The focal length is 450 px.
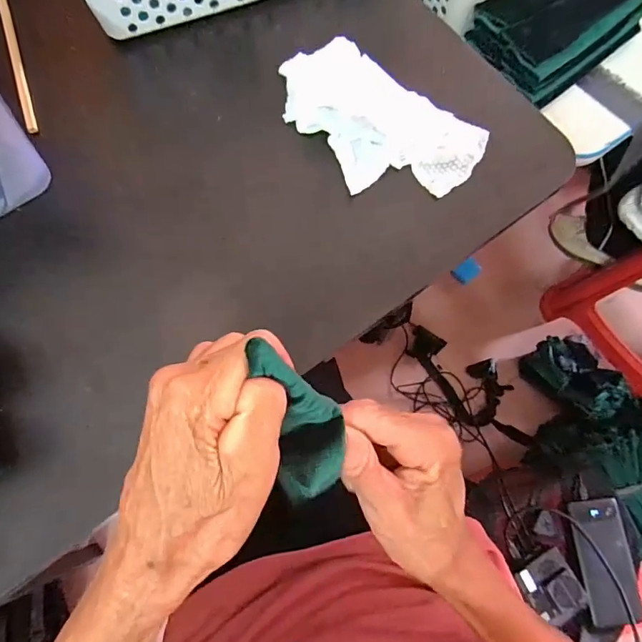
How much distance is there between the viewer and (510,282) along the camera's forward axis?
1.178 metres

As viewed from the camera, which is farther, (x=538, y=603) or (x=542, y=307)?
(x=542, y=307)

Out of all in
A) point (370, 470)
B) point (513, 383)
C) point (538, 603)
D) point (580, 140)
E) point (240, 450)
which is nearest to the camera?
point (240, 450)

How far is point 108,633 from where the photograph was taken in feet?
0.608

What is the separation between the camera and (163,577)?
0.180 meters

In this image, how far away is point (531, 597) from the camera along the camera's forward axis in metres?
0.582

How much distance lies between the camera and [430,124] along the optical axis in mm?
340

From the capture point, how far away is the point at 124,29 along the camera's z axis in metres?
0.355

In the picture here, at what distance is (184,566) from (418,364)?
3.023 ft

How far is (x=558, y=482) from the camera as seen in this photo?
25.89 inches

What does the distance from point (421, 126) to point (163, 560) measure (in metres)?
0.319

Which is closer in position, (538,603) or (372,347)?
(538,603)

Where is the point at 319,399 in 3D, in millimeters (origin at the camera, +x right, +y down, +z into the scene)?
(-1, 38, 219)

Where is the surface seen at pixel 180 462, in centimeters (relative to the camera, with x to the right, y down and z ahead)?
(-5.4, 5.4, 17.4)

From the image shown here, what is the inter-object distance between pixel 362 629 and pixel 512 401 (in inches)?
33.24

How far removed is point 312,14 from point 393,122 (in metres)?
0.153

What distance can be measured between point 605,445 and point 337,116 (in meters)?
0.819

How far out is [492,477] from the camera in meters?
0.681

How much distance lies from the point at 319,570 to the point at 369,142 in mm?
350

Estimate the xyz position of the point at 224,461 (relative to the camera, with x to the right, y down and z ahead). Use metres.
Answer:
(-0.037, 0.054, 0.176)

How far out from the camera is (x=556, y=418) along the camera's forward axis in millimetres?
980

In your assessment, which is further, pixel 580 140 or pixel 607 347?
pixel 607 347

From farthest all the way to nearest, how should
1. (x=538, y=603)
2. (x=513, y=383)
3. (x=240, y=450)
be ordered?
(x=513, y=383) > (x=538, y=603) > (x=240, y=450)
